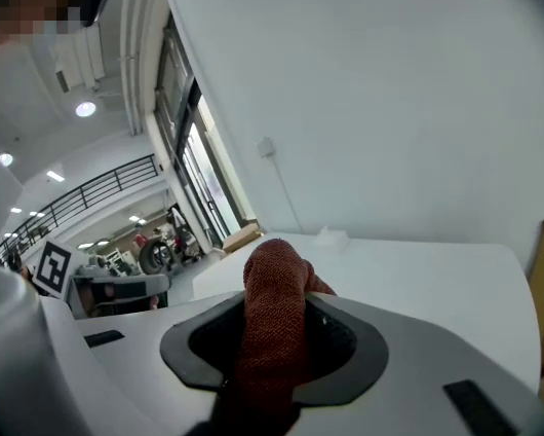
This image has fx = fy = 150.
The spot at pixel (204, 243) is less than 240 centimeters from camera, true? no
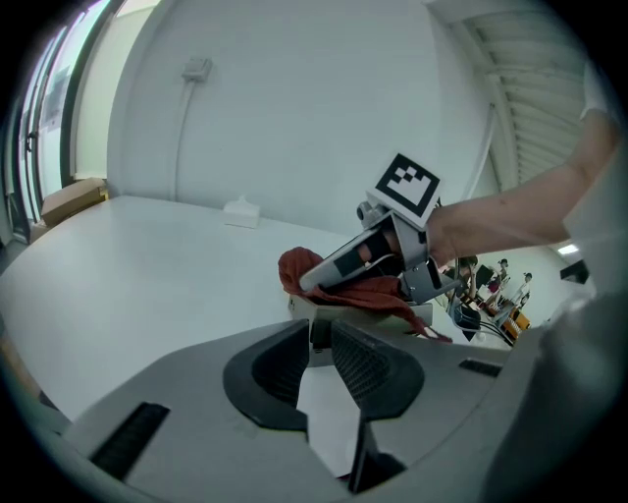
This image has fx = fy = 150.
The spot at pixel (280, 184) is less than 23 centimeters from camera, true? no
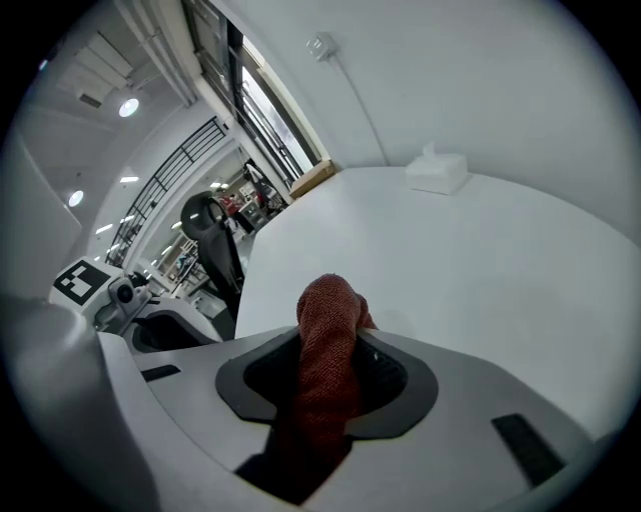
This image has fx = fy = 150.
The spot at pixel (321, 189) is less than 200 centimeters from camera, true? yes
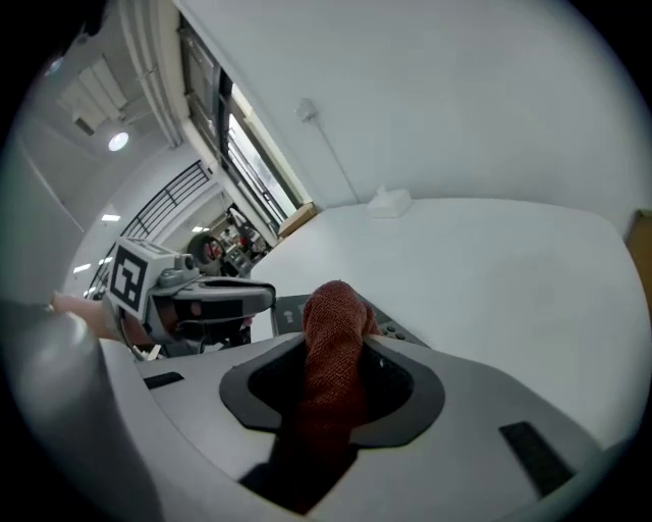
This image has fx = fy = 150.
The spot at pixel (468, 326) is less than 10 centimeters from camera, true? no
